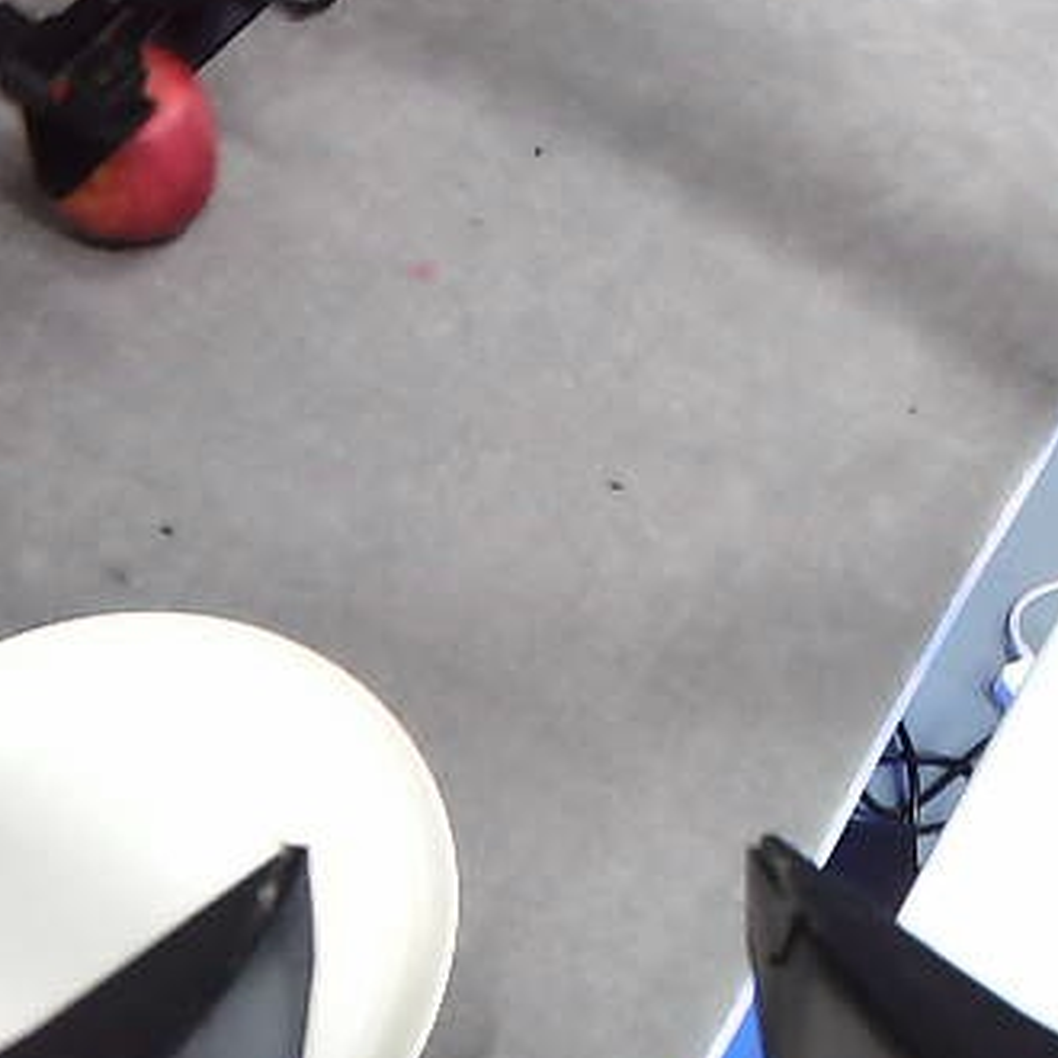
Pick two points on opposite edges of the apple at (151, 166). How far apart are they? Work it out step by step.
True span ≈ 7.2 cm
Opposite edges: (108, 240), (199, 85)
Span in pixels = sqrt((199 - 108)^2 + (240 - 85)^2) = 180 px
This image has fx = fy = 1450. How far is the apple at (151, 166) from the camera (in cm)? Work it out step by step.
Distance = focal length * true span / span in pixels = 1450 * 7.2 / 180 = 58.0 cm
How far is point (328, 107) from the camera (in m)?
0.65
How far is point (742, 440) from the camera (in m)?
0.56
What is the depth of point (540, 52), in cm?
68.0
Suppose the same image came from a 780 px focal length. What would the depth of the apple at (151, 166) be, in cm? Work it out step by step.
Distance = focal length * true span / span in pixels = 780 * 7.2 / 180 = 31.2 cm
